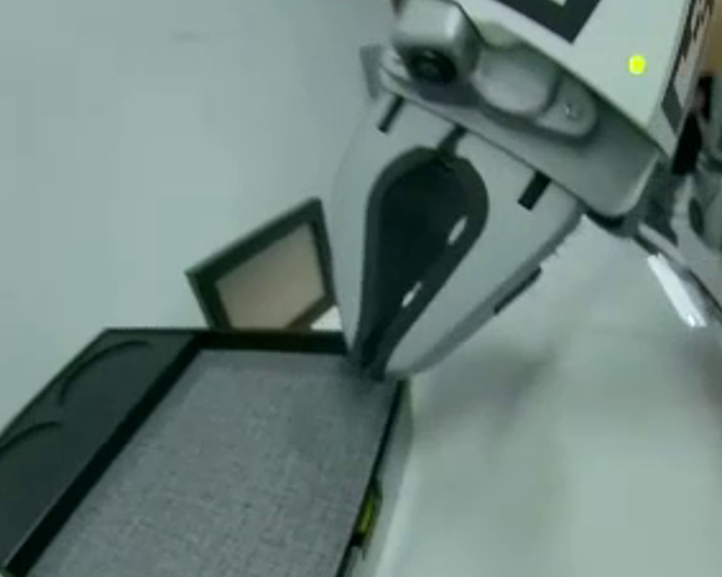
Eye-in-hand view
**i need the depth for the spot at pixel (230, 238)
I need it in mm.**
537 mm, roughly.

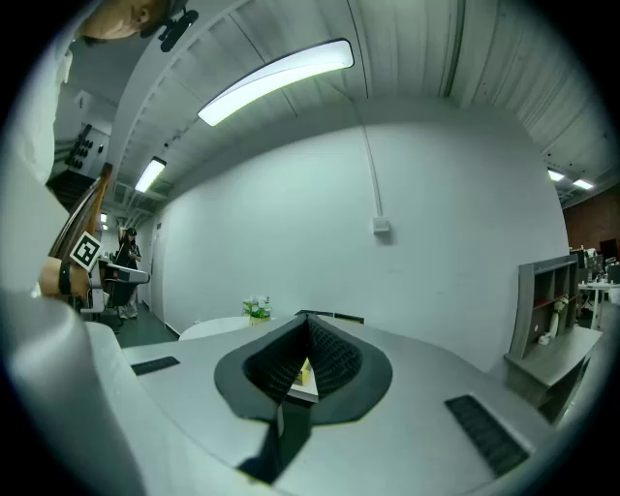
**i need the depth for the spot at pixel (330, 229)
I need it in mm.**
889 mm, roughly.

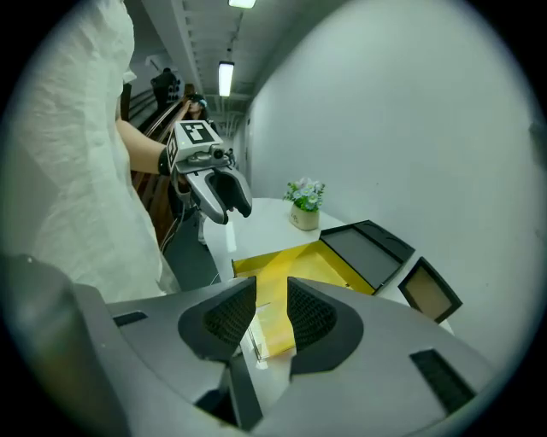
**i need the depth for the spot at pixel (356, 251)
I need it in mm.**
299 mm, roughly.

